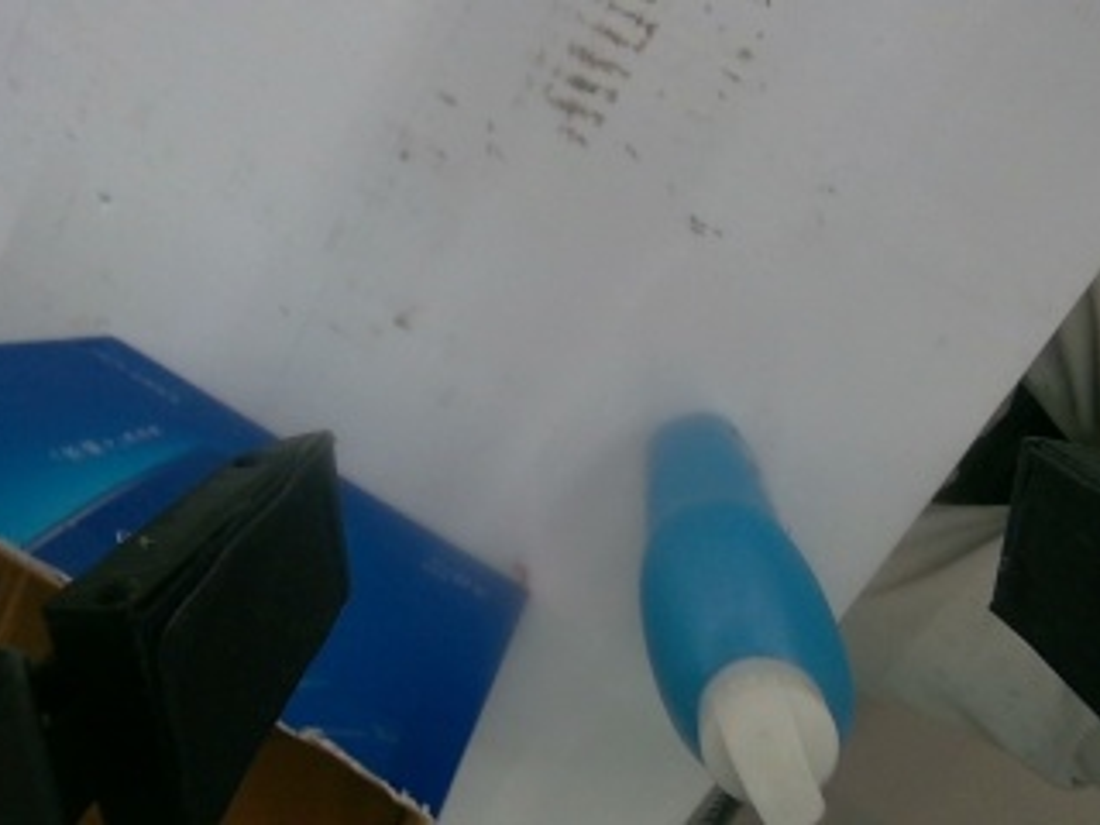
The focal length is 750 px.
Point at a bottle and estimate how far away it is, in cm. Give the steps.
Pixel: (744, 644)
Opposite edges: (650, 664), (818, 587)
Size in pixels = √((818 − 650)² + (664 − 587)²) = 185 px
Physical size ≈ 5.1 cm
Depth = focal length × physical size / size in pixels = 750 × 5.1 / 185 = 20.7 cm
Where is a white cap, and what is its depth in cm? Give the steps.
Pixel: (768, 730)
Opposite edges: (702, 740), (837, 740)
Size in pixels = 837 − 702 = 135 px
Physical size ≈ 3.2 cm
Depth = focal length × physical size / size in pixels = 750 × 3.2 / 135 = 17.8 cm
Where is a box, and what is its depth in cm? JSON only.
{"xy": [56, 438], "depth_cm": 27.1}
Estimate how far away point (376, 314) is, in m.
0.355
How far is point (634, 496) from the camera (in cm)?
36.3
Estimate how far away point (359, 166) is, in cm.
34.4
